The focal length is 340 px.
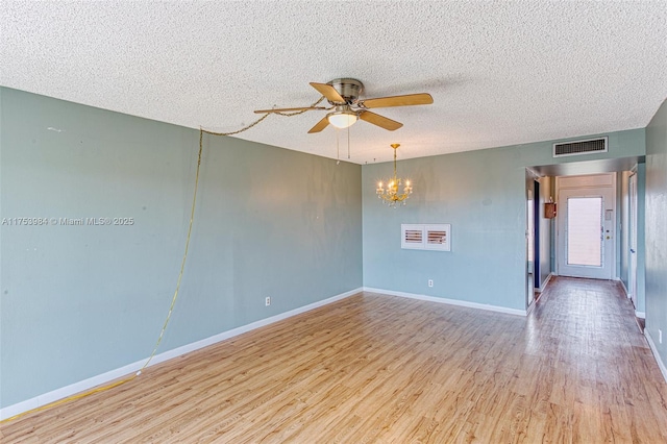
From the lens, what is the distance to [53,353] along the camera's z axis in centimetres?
283

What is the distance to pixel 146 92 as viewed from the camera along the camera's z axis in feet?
9.05

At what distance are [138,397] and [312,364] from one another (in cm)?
156

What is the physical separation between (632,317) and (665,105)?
3256mm

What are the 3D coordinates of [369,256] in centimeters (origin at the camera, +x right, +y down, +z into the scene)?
(70, 68, 658)

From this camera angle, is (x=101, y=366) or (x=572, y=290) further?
(x=572, y=290)

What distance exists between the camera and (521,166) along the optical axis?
4.92 meters

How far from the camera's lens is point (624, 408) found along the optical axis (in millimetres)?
2598

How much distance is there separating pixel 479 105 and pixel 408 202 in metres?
3.03

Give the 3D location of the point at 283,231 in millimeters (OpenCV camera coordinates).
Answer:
(-728, 146, 4949)

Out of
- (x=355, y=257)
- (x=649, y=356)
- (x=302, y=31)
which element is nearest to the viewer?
(x=302, y=31)

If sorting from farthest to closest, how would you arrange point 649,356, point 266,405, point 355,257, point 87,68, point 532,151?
point 355,257
point 532,151
point 649,356
point 266,405
point 87,68

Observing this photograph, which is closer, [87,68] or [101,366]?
[87,68]

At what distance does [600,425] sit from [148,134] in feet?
15.1

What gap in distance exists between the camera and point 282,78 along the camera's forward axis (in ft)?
8.24

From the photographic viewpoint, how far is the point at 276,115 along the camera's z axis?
131 inches

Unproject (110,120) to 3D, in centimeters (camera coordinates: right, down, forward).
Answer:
(-211, -96, 319)

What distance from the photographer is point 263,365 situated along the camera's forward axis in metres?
3.44

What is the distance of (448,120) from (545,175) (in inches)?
126

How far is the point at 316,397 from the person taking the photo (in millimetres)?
2824

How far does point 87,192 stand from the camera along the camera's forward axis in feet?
9.96

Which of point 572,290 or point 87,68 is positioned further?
point 572,290

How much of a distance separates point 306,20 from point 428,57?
2.86 feet
